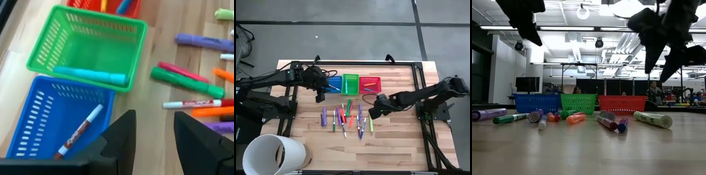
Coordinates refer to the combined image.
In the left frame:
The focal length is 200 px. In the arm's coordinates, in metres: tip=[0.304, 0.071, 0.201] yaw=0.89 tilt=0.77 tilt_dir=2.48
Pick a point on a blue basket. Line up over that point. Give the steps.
Blue basket: pixel (46, 118)
Where the gripper would land: (150, 154)
Offset right in the image ≈ -0.157 m
Offset up in the image ≈ 0.049 m
Image right, in the arm's axes = (cos(yaw), sin(yaw)) = (cos(0.89), sin(0.89)) = (0.629, 0.777)
Image up, in the arm's axes = (-sin(yaw), cos(yaw)) = (-0.777, 0.629)
Move = offset right × image right + offset up × image up = -0.157 × (0.629, 0.777) + 0.049 × (-0.777, 0.629) = (-0.137, -0.091) m
Target = tip + move = (0.304, 0.071) + (-0.137, -0.091) = (0.167, -0.020) m
Distance to move = √((-0.137)² + (-0.091)²) = 0.164 m
Already lined up (within 0.02 m)? 0.164 ≥ 0.02, so no
